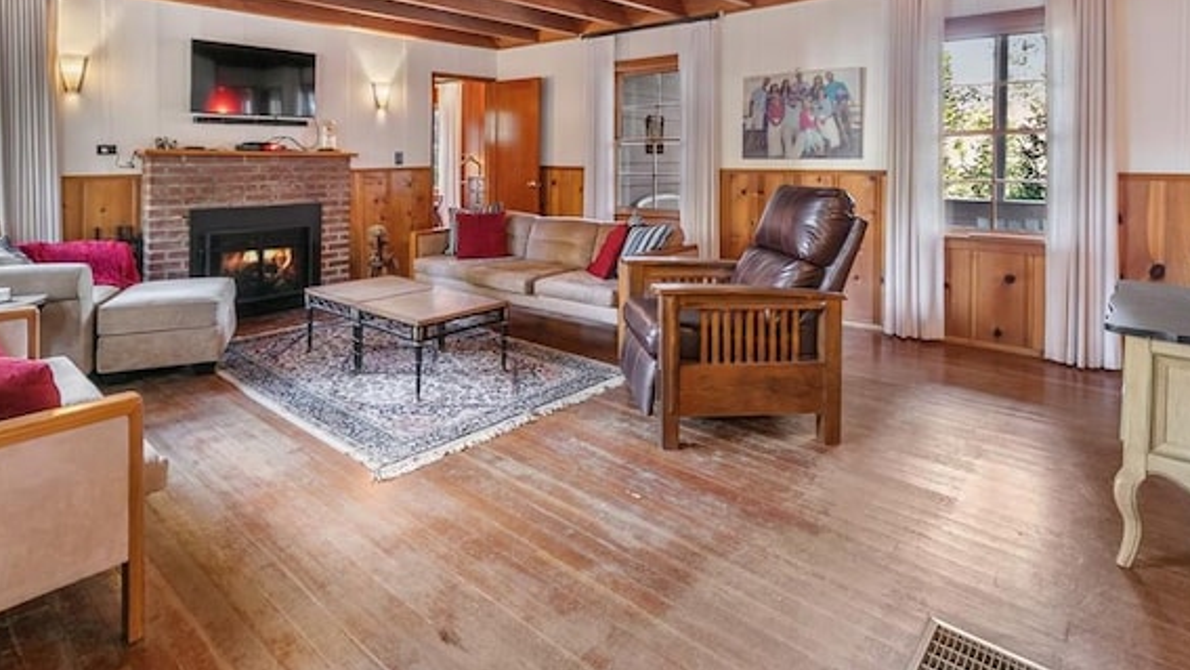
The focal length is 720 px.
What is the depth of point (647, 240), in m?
4.78
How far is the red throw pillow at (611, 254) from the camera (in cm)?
493.0
